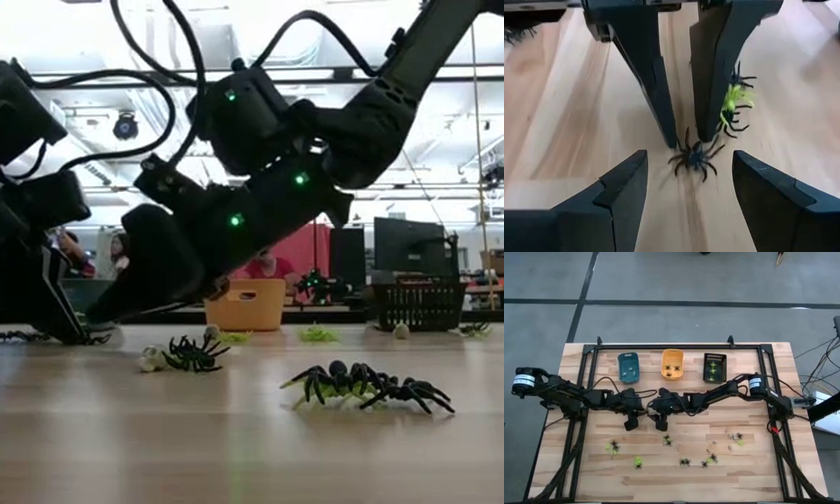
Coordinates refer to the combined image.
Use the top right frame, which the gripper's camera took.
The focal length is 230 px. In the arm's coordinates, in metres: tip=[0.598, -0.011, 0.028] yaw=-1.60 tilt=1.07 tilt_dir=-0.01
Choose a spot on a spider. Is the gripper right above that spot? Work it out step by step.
Spider: at (694, 157)
Where the gripper would land: (693, 180)
Offset right in the image ≈ 0.001 m
Offset up in the image ≈ 0.014 m
Image right, in the arm's axes = (cos(yaw), sin(yaw)) = (cos(-1.60), sin(-1.60)) = (-0.029, -1.000)
Image up, in the arm's axes = (-sin(yaw), cos(yaw)) = (1.000, -0.029)
Move = offset right · image right + offset up · image up = 0.001 · (-0.029, -1.000) + 0.014 · (1.000, -0.029) = (0.014, -0.001) m
Goal = tip + move = (0.598, -0.011) + (0.014, -0.001) = (0.612, -0.012) m
Length of the move = √(0.014² + (-0.001)²) = 0.014 m
Lined up (within 0.02 m)? 0.014 < 0.02, so yes
